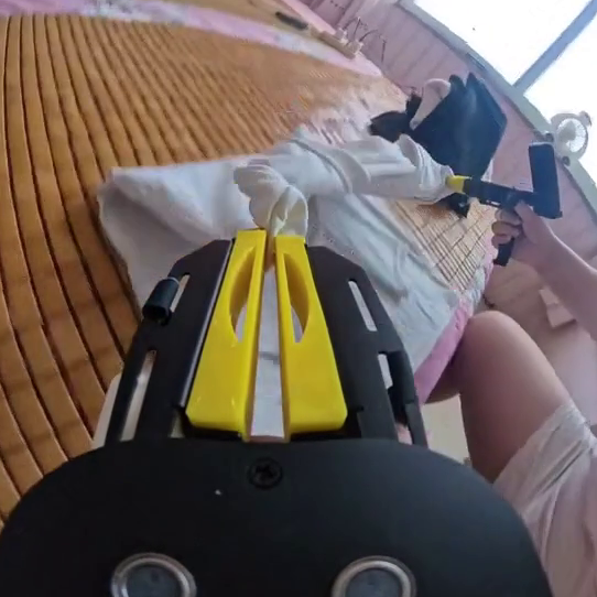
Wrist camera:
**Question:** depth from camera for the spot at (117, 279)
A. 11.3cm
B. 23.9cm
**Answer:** B.

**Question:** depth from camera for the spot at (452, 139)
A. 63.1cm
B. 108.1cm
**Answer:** A.

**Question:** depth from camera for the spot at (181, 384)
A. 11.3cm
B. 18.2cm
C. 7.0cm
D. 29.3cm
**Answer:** C.

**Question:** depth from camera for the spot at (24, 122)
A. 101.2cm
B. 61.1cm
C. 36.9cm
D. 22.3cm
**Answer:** D.

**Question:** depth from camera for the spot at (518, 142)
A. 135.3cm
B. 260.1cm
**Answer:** A.

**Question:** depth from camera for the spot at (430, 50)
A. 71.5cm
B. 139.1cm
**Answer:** B.

